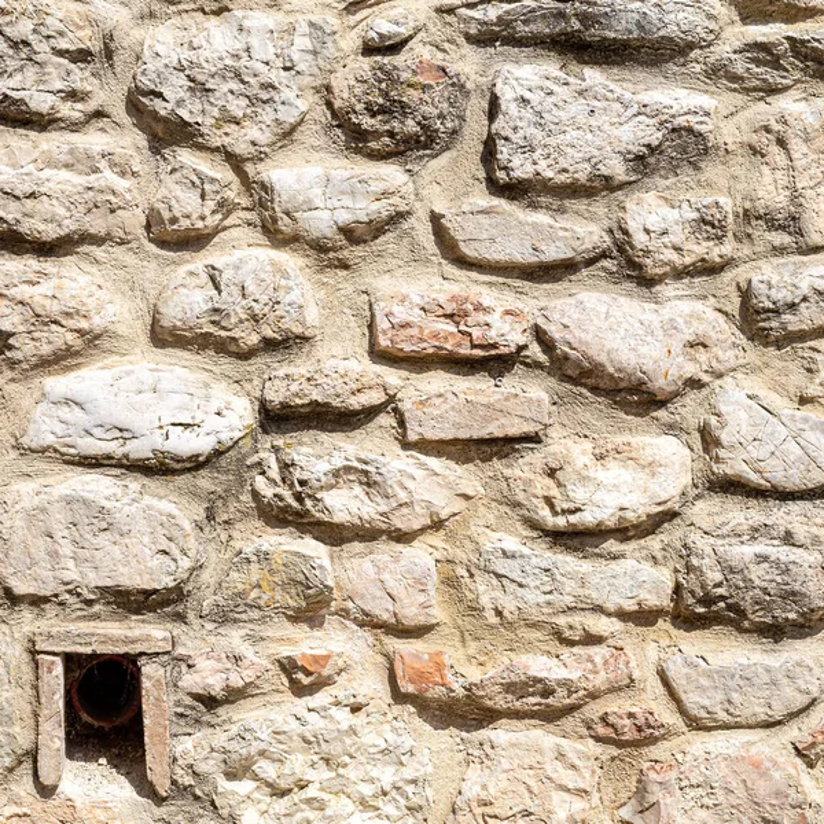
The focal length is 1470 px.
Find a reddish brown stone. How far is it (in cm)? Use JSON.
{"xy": [447, 326], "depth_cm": 209.1}
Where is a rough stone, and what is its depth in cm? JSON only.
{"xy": [313, 765], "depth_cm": 207.2}
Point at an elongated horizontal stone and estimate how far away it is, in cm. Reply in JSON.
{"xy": [136, 416], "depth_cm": 202.9}
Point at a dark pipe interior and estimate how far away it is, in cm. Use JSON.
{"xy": [107, 691], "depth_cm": 213.2}
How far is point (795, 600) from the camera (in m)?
2.153
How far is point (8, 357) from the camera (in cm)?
201.2
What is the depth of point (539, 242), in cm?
211.0
